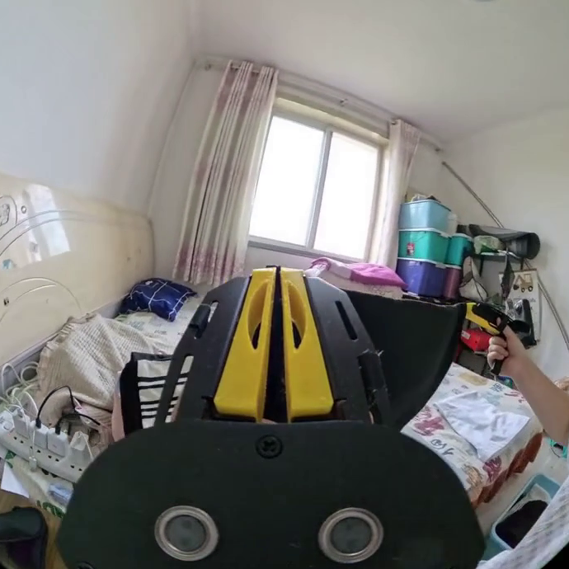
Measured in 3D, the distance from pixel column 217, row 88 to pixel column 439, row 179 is 3.57 m.
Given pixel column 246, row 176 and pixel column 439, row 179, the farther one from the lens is pixel column 439, row 179.
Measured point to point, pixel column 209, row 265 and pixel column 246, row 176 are 1.04 m apart.
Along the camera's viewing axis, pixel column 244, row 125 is 2.18 m out.
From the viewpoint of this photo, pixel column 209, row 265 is 2.37 m away.
